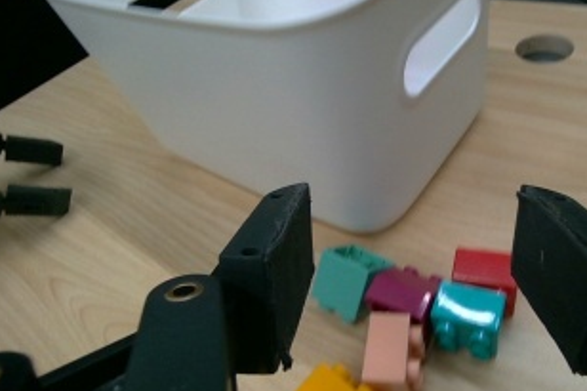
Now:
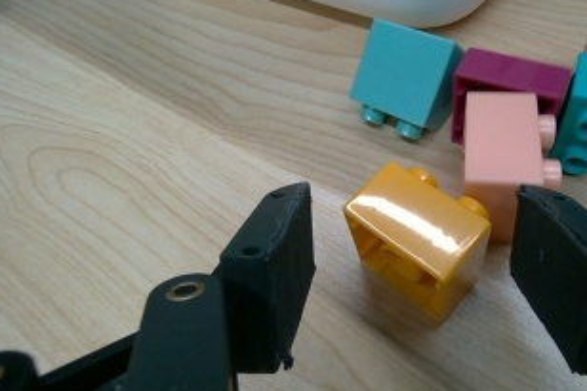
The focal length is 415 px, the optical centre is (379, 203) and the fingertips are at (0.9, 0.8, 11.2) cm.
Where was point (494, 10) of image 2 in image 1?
[417, 212]
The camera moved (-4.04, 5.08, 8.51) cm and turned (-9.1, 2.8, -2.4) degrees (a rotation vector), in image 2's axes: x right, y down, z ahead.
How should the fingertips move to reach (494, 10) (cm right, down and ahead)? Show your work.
Same point in image 1: (417, 212)
Lens distortion: small
With the camera's turn undone = (417, 212) rotated by (9.1, -2.8, 2.4) degrees = (398, 147)
Parallax in y = 147 - 10 = 137 px
Pixels from centre = 147 - 203 = -56 px
Depth = (focal length * move down - pixels from centre * move ahead) / parallax = (415 * 5.08 - (-56) * 8.51) / 137 = (2108.2 - (-476.56)) / 137 = 2584.76 / 137 = 18.9 cm
Right of the camera = (x - centre x) * depth / focal length = (494 - 379) * 18.9 / 415 = 5.2 cm
Down from the camera = (y - centre y) * depth / focal length = (10 - 203) * 18.9 / 415 = -8.8 cm
Offset = (right, down, depth) - fingertips = (5.2, -8.8, 18.9) - (0.9, 0.8, 11.2) = (4.3, -9.6, 7.7) cm
Between the fingers? no
